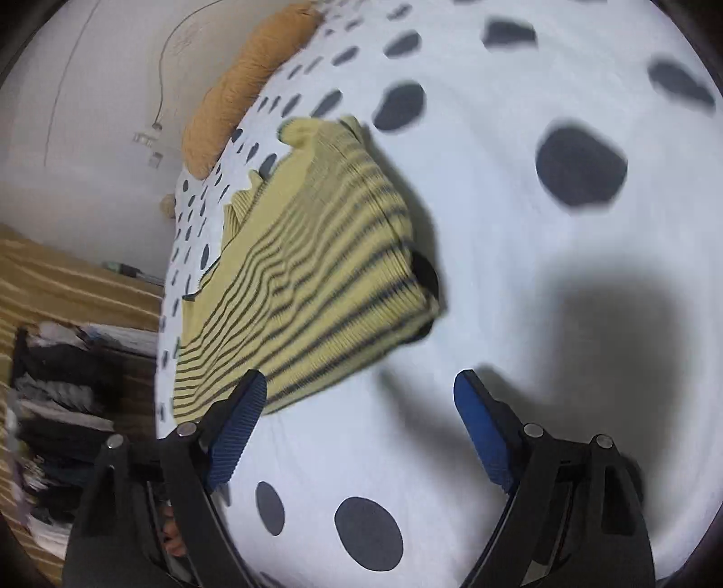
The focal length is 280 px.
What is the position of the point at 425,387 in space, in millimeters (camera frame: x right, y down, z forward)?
(35, 49, 144)

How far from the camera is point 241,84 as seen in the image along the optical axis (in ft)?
2.330

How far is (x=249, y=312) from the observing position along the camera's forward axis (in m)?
0.262

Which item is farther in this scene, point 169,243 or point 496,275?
point 169,243

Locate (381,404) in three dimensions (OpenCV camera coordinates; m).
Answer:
(0.013, 0.064, 0.160)

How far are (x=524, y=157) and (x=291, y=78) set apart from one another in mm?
740

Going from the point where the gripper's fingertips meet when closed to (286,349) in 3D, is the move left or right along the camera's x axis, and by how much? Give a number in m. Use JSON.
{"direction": "left", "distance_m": 0.058}

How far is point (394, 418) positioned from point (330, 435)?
59mm

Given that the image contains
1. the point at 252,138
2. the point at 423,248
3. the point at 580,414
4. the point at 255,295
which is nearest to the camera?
the point at 580,414

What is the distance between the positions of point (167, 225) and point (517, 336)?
2.344 metres

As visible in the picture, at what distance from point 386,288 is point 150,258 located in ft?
7.925

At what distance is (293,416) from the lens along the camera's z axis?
0.212 metres

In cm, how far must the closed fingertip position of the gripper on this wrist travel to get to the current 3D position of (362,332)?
3.5

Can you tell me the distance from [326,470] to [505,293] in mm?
169

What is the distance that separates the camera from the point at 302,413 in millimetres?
207

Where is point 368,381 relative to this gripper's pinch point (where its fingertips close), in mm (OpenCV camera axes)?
(4, 17, 42)

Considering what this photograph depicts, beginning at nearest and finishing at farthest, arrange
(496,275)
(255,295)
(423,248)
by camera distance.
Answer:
(496,275) < (423,248) < (255,295)

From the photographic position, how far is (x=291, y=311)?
211mm

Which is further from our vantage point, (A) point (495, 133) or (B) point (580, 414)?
(A) point (495, 133)

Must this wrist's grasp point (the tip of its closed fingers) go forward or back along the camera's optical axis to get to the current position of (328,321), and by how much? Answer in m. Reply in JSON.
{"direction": "forward", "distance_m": 0.049}

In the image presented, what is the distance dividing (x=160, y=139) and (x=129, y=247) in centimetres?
89.1

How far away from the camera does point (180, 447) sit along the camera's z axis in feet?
0.194

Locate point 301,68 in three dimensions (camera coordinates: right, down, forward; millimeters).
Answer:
(-155, -607, 539)

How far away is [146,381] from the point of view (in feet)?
4.605

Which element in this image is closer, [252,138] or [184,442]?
[184,442]

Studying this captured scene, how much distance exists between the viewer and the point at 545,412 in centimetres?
9.6

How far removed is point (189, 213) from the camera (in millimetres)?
1005
